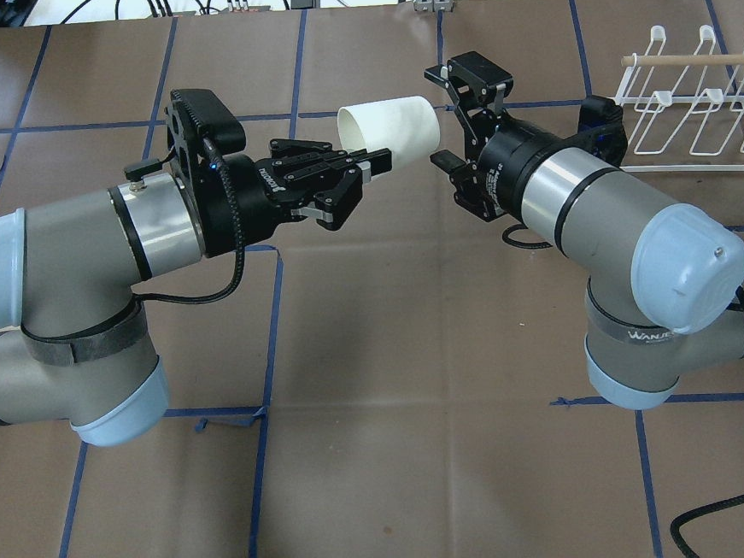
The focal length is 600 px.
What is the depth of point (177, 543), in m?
0.736
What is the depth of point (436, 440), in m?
0.769
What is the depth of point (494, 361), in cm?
80.8
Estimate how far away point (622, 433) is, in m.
0.760
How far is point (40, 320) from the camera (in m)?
0.418
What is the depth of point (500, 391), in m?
0.789
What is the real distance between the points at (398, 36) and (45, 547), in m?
0.910
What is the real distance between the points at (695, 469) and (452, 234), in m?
0.444
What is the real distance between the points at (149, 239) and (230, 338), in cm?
43.6
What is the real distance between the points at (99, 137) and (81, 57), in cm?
19.8
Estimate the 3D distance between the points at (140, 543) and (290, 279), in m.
0.381
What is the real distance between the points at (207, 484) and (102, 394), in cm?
36.6
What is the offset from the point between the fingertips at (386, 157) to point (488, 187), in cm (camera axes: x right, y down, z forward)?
8.9, 3.5, -6.6
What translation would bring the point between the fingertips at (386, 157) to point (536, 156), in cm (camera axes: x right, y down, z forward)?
12.5, 1.3, -9.1
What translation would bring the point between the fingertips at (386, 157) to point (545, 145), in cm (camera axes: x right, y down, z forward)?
13.2, 0.5, -9.4
